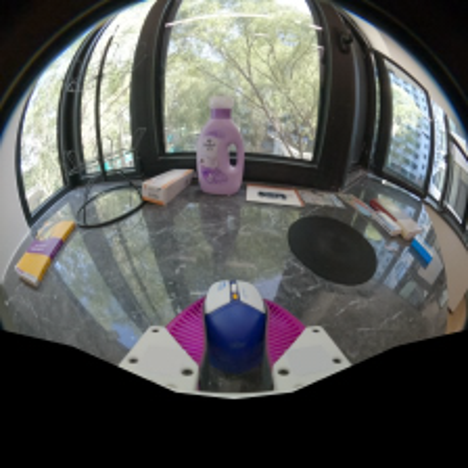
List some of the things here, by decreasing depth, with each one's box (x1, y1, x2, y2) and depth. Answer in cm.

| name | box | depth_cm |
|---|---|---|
| white card | [247, 184, 303, 207] | 51.4 |
| red pen | [370, 198, 397, 221] | 50.4 |
| purple detergent bottle | [196, 96, 244, 194] | 47.0 |
| white and orange box | [142, 169, 194, 205] | 42.3 |
| round black mat | [288, 217, 376, 286] | 33.4 |

